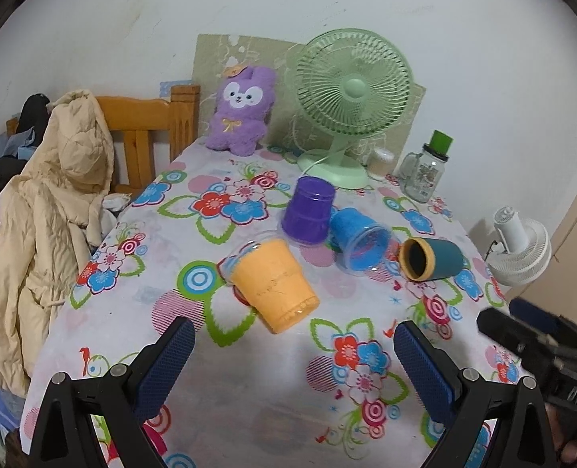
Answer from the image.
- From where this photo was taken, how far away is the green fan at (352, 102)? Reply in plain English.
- In this image, the depth of the green fan at (352, 102) is roughly 367 mm.
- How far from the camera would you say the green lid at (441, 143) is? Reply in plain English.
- Looking through the camera, the green lid at (441, 143) is about 474 mm away.
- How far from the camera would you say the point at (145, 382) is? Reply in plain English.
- Seen from the camera, the point at (145, 382) lies at a depth of 61 mm.
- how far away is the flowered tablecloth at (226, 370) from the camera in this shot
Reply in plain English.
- The camera sees the flowered tablecloth at (226, 370) at a depth of 192 mm.
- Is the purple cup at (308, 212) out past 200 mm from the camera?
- yes
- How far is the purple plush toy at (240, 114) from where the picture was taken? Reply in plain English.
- The photo places the purple plush toy at (240, 114) at a depth of 489 mm.
